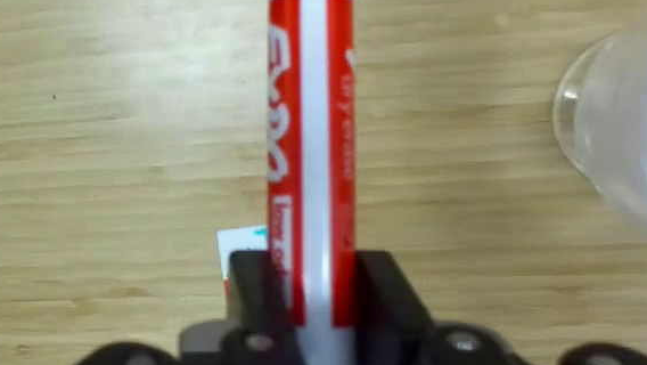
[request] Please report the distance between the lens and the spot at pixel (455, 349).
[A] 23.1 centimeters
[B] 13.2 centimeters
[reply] B
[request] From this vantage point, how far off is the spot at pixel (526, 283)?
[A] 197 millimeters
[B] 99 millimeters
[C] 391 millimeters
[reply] C
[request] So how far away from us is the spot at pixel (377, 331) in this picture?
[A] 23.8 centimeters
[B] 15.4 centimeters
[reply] B
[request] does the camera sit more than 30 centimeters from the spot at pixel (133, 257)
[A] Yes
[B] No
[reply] A
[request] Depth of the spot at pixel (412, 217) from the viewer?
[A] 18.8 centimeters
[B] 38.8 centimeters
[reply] B
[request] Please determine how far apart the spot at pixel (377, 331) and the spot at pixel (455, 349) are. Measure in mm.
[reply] 24 millimeters
